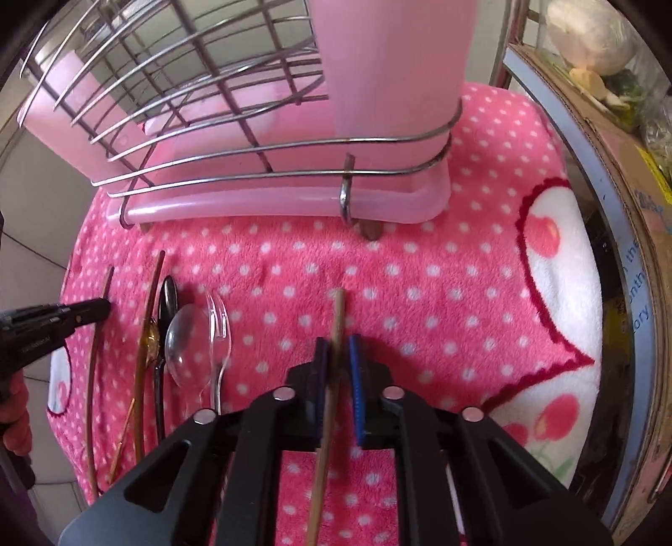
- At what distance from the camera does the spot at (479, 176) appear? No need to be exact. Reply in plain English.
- 0.15 metres or so.
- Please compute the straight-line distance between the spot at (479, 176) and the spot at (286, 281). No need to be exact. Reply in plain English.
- Best guess: 0.14 metres.
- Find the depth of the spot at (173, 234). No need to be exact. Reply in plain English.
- 0.17 metres or so.
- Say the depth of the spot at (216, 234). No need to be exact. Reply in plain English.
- 0.16 metres from the camera.
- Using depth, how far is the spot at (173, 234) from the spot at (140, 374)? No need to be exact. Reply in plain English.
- ~0.11 metres
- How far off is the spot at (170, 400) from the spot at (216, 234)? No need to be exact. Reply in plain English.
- Around 0.12 metres.
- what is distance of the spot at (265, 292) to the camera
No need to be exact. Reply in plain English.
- Estimated at 0.14 metres.
